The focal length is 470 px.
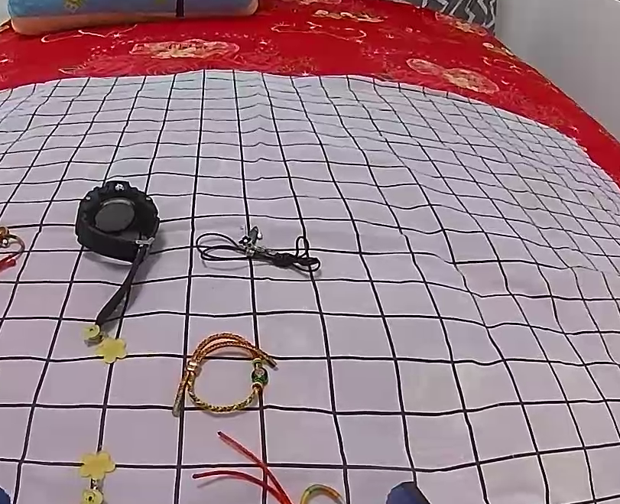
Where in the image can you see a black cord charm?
(258, 254)

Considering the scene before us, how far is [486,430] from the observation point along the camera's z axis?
0.930ft

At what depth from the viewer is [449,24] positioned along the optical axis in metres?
1.575

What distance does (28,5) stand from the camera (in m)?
0.936

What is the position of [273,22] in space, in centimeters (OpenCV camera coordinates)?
(-6.1, -62.1, 115.8)

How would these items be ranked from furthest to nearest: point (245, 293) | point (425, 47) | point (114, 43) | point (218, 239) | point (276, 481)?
point (425, 47), point (114, 43), point (218, 239), point (245, 293), point (276, 481)

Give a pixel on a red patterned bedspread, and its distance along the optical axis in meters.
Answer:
[349, 40], 1.084 meters

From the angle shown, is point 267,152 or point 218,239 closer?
point 218,239

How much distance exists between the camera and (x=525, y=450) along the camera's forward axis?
0.272m

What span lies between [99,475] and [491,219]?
446 millimetres

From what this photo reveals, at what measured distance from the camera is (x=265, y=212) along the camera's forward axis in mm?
425

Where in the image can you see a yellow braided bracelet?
[223,376]

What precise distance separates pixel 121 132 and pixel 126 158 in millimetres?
76

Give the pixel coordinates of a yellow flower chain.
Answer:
[99, 476]

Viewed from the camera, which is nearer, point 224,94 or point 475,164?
point 475,164

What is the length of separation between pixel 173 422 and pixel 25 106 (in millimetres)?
583

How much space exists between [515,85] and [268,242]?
0.985m

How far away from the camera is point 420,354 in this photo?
323mm

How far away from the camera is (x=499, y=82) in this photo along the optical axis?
1048 millimetres

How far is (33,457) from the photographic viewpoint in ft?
0.698

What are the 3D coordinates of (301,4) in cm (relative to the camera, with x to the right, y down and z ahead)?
(2.1, -83.0, 141.6)
